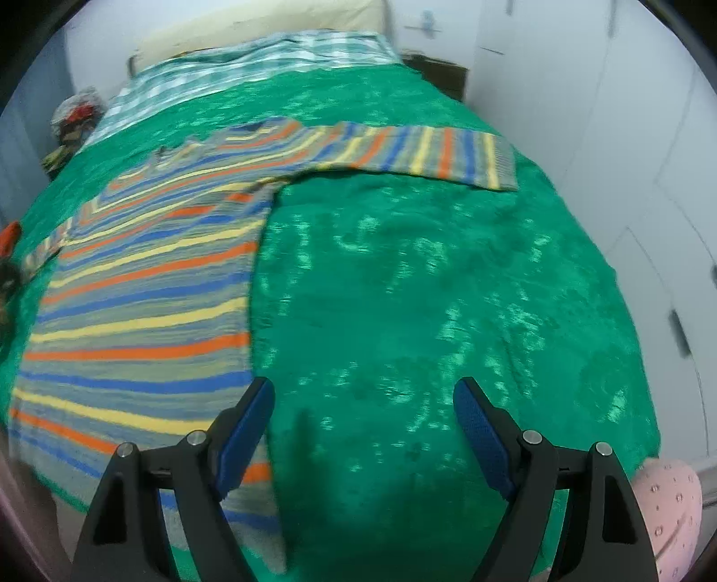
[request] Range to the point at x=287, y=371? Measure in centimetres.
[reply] 14.7 centimetres
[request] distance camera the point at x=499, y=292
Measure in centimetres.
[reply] 16.8 centimetres
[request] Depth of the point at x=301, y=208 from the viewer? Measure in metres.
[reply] 0.223 metres
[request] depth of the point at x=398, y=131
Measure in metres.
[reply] 0.283 metres
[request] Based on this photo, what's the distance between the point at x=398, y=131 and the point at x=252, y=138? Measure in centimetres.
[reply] 20.4 centimetres
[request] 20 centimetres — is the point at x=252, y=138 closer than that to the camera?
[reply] no
